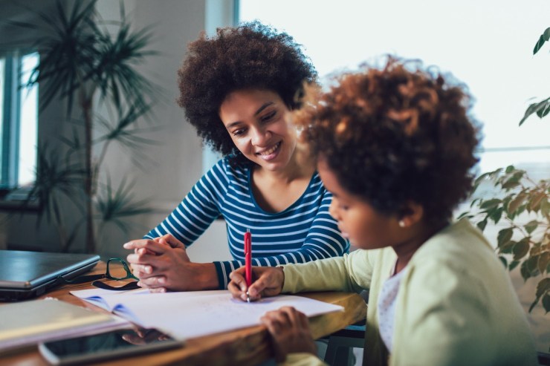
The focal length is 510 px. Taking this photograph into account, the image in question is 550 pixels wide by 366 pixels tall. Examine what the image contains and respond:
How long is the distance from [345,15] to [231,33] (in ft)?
3.41

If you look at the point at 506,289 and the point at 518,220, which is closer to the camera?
the point at 506,289

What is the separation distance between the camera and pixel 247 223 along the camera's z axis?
1.54m

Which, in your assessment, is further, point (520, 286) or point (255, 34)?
point (520, 286)

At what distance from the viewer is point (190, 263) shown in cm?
107

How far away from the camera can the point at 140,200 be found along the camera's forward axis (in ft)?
10.0

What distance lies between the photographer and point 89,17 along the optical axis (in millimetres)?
3121

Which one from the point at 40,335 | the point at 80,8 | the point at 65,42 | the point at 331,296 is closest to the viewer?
the point at 40,335

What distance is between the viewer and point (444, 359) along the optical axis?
2.15ft

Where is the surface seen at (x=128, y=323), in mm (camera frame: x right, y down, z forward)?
(-220, 211, 764)

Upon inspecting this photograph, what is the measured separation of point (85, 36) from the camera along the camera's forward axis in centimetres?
289

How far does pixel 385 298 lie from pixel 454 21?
1.65 m

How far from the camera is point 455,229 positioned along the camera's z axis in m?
0.81

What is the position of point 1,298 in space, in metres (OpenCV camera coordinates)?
(-0.51, 0.21, 0.94)

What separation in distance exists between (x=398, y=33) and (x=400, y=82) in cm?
164

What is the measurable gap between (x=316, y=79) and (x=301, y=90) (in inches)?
5.6

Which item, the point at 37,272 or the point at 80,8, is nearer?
the point at 37,272

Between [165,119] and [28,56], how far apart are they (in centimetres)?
145

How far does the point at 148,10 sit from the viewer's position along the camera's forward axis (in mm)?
2988

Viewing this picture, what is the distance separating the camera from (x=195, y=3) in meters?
2.79

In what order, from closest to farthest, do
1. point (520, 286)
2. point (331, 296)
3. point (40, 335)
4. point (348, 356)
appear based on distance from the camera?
point (40, 335) < point (331, 296) < point (348, 356) < point (520, 286)

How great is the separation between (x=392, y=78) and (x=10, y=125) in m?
3.81

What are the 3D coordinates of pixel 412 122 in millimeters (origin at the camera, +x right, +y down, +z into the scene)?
(192, -85, 708)
